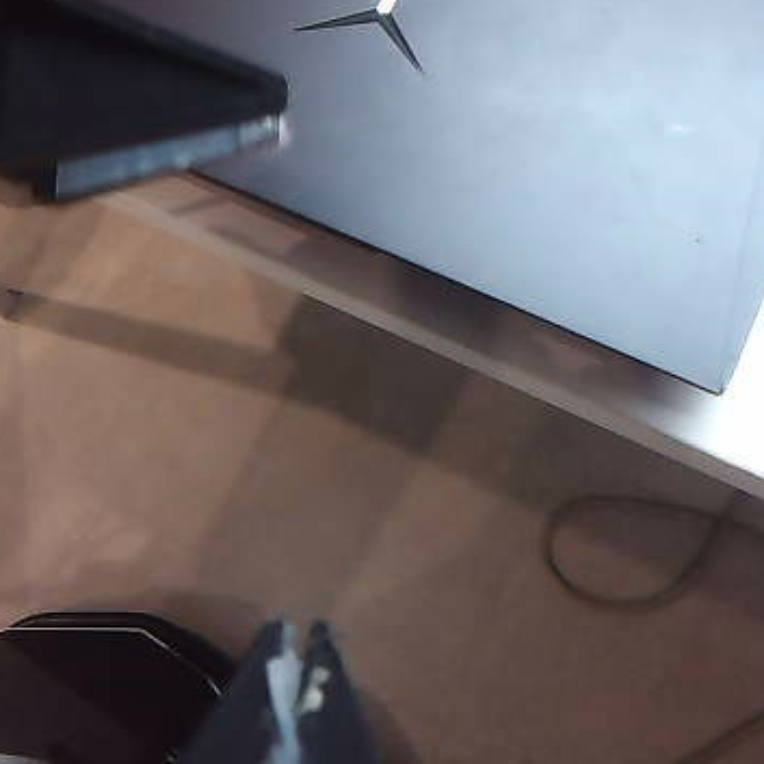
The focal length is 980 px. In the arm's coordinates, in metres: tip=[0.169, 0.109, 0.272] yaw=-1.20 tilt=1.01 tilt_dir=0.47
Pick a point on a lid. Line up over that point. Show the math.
Lid: pixel (544, 29)
Spot straight below the gripper: (532, 722)
Offset right in the image ≈ 0.034 m
Offset up in the image ≈ 0.247 m
Image right, in the arm's axes = (cos(yaw), sin(yaw)) = (cos(-1.20), sin(-1.20)) = (0.362, -0.932)
Image up, in the arm's axes = (-sin(yaw), cos(yaw)) = (0.932, 0.362)
Move = offset right * image right + offset up * image up = 0.034 * (0.362, -0.932) + 0.247 * (0.932, 0.362) = (0.243, 0.058) m
Goal = tip + move = (0.169, 0.109) + (0.243, 0.058) = (0.412, 0.167) m
Distance to move = sqrt(0.243^2 + 0.058^2) = 0.250 m
Lined up before the move (within 0.02 m)? 0.250 >= 0.02, so no
